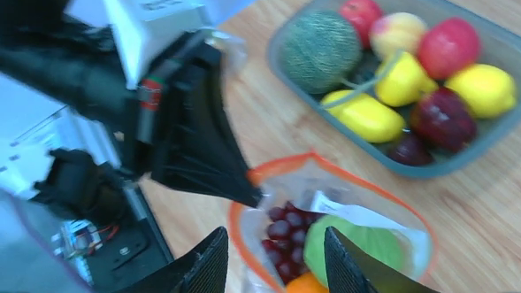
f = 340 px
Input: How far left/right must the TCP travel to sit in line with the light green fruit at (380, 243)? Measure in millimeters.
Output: Right by 88 mm
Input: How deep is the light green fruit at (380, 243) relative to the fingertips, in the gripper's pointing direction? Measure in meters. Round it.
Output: 0.07 m
